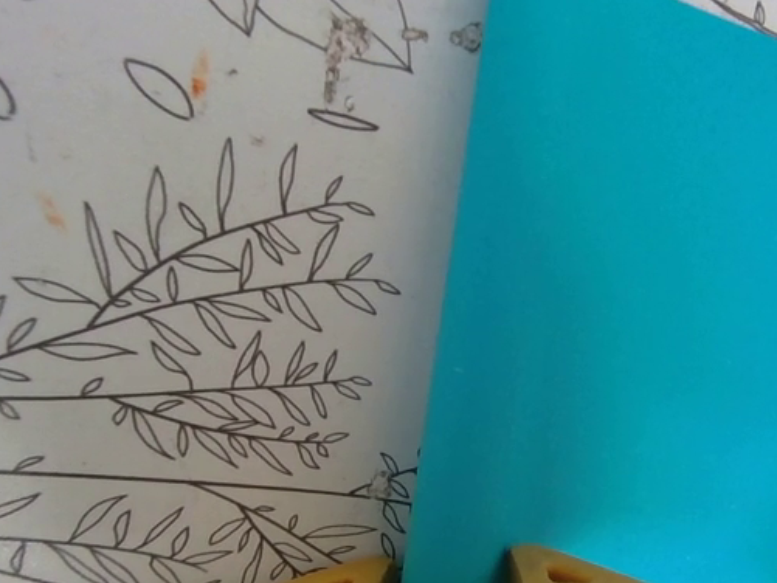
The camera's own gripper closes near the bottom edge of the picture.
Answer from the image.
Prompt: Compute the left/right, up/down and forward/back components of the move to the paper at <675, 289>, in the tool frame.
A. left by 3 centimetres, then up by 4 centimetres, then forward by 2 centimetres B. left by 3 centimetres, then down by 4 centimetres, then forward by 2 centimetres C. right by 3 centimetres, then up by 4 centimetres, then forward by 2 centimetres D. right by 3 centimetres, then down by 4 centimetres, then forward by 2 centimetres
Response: C

